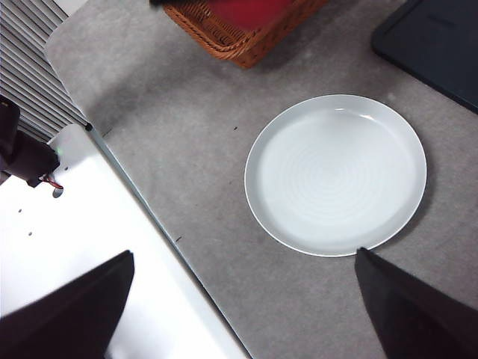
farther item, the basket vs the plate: the basket
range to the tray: 39 cm
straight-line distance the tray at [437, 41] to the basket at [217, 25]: 30 cm
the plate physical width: 19 cm
